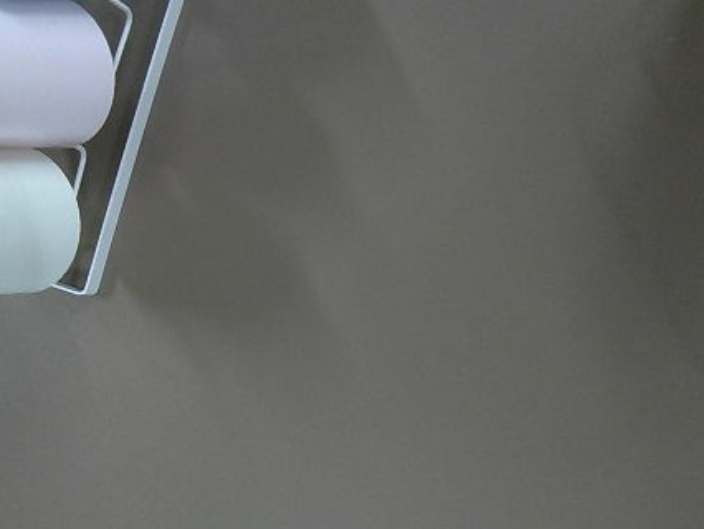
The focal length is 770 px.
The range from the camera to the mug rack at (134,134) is 46 centimetres.
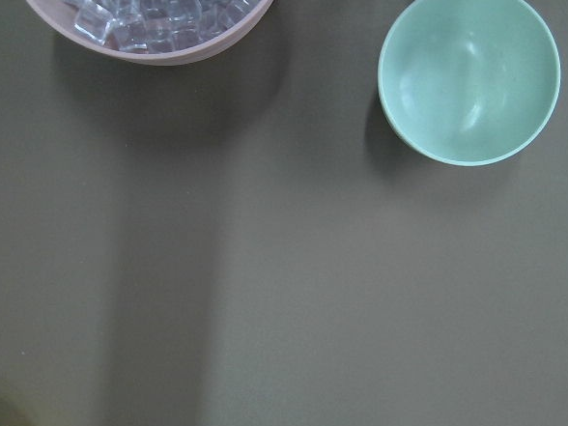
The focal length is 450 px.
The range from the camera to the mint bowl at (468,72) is 38 centimetres.
